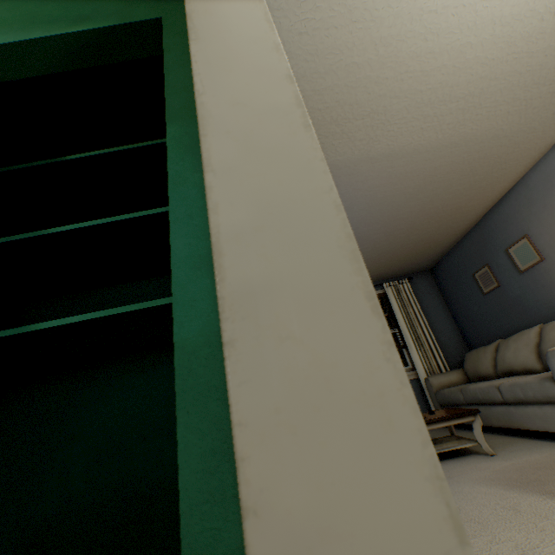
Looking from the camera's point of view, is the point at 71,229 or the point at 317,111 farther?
the point at 317,111

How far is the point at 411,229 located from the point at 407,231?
0.21ft

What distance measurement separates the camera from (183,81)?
2.92 feet

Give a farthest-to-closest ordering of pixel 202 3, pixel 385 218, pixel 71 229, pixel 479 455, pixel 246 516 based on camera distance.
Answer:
1. pixel 385 218
2. pixel 479 455
3. pixel 71 229
4. pixel 202 3
5. pixel 246 516

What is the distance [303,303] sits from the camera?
1.39 ft

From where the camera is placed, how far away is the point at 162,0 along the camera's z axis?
1.13 meters

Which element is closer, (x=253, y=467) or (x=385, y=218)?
(x=253, y=467)

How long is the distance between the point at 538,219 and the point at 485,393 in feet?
6.57

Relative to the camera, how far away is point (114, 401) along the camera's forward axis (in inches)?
46.7

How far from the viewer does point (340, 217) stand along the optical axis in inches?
19.2

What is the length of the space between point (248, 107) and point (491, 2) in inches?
78.7

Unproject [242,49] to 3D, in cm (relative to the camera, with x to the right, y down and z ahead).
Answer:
(-9, -60, 73)

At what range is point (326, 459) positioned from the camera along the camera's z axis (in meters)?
0.34

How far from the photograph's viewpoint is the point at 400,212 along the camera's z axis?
336 cm

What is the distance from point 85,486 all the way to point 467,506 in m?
1.91

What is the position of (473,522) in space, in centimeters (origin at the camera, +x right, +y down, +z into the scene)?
(96, 121, 137)

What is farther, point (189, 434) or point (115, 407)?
point (115, 407)

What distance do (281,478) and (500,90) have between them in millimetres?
2975

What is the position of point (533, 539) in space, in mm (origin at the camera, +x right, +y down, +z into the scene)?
(1052, 1077, 1140)

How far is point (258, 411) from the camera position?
0.36m

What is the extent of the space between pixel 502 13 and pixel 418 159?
1.06m

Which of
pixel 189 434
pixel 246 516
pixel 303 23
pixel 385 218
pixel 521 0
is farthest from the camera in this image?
pixel 385 218

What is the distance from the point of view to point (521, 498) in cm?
150
